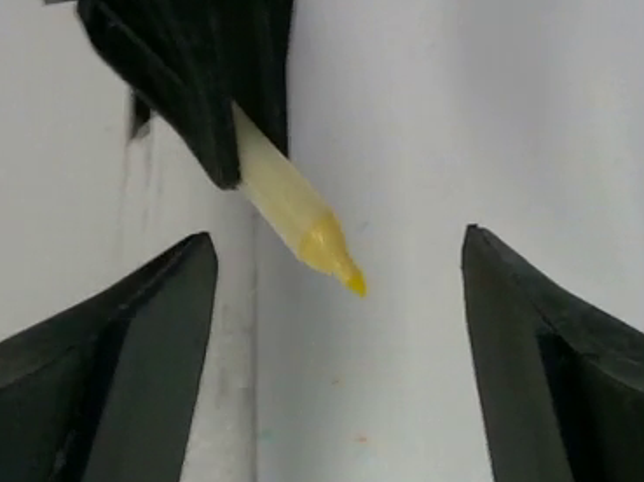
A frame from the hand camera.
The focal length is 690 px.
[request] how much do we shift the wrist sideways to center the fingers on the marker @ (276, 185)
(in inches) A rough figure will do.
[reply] Left by 1 inch
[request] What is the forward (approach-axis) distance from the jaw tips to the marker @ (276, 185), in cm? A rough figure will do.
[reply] 7 centimetres
